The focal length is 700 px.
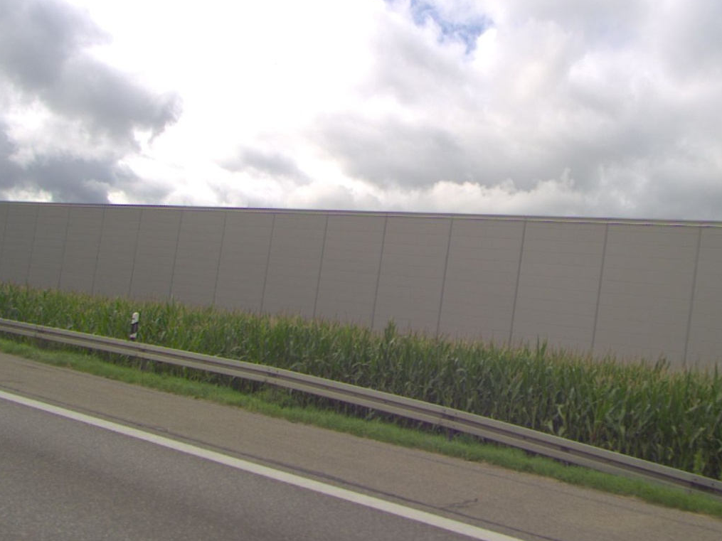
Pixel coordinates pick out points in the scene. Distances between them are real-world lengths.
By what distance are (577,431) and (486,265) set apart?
168 ft

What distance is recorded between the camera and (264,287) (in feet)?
256

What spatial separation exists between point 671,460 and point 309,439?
5960 millimetres

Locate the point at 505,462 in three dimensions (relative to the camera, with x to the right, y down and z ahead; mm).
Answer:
(2059, 2636, 9706)

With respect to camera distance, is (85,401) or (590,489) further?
(85,401)

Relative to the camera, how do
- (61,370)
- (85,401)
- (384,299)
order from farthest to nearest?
(384,299) → (61,370) → (85,401)

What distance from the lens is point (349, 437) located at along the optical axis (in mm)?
10798

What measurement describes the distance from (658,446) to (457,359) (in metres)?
4.16

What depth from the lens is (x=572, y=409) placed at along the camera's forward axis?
12276 millimetres

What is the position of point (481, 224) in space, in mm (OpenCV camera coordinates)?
(11163, -4079, 64116)

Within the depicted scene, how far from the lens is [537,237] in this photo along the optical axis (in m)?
60.8

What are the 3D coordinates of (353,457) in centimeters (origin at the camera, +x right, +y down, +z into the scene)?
(-8, 221, 853)

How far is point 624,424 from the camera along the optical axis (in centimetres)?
1229

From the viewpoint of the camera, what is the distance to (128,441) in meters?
7.61

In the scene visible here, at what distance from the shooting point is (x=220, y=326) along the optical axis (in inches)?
730

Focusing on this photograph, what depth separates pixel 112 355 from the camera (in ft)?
66.0

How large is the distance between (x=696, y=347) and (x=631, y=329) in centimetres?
520

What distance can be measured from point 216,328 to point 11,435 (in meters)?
10.5

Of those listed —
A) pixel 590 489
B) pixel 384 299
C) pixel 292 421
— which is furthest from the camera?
pixel 384 299

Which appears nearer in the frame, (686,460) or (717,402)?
(686,460)

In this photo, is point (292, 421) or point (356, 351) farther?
point (356, 351)

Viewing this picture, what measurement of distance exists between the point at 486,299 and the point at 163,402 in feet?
174

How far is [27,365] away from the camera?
49.3 ft
